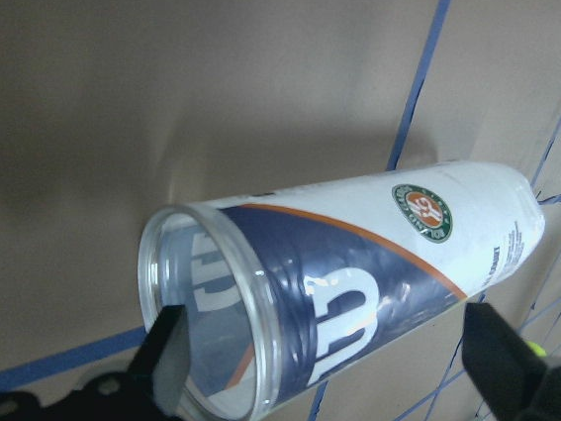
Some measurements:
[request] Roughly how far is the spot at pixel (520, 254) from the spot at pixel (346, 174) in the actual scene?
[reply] 9.8 centimetres
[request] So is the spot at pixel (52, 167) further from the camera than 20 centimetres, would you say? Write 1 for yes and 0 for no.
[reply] 0
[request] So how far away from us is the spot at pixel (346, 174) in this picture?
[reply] 23.7 centimetres
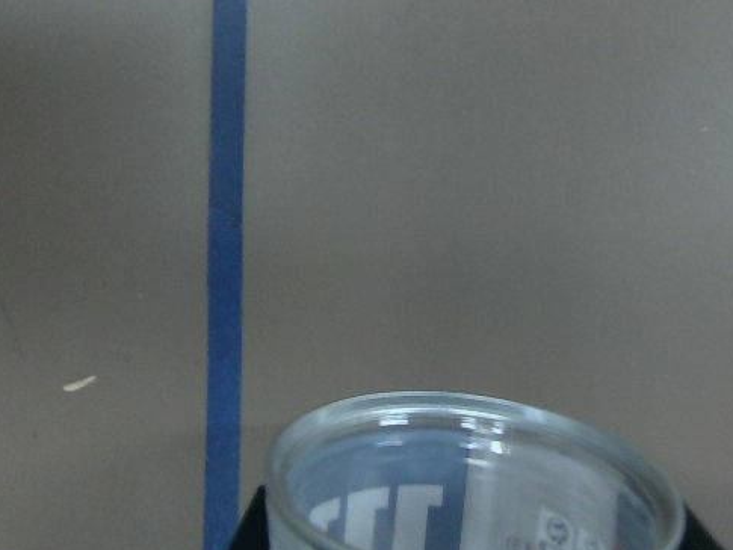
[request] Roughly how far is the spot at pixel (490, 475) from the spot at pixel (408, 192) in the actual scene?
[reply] 8.8 centimetres
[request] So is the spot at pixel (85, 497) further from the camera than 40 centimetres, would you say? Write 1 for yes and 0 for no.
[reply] 0
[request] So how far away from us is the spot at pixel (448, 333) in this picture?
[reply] 21.3 centimetres
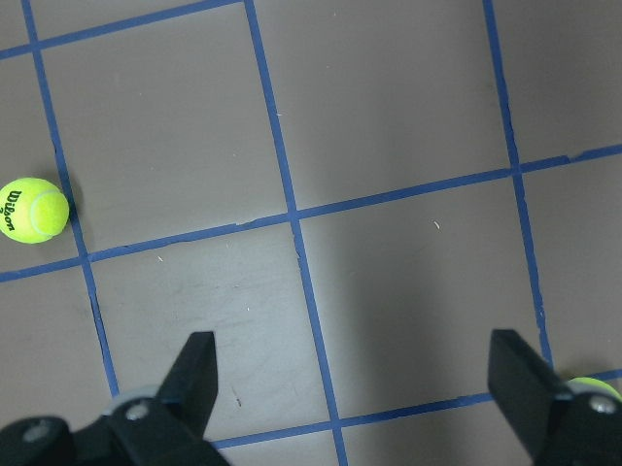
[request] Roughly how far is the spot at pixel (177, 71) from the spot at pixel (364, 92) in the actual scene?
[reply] 19.8 centimetres
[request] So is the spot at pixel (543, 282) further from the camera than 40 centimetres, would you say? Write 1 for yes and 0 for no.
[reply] 1
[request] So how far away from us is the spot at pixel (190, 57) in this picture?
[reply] 47.5 centimetres
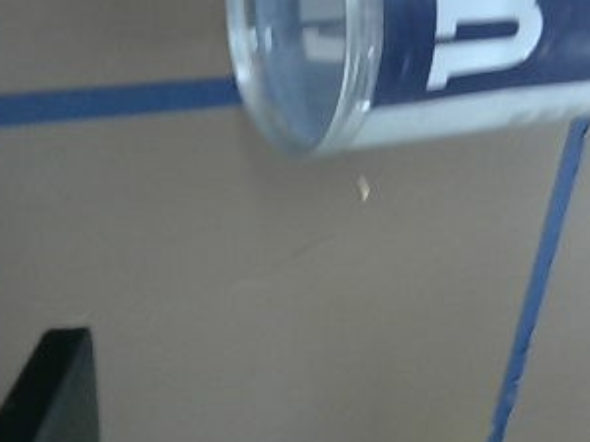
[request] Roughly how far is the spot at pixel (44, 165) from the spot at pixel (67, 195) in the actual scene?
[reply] 1.2 centimetres
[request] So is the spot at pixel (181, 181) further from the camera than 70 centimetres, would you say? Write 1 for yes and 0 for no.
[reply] 0
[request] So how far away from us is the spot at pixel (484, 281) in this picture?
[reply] 36.4 centimetres
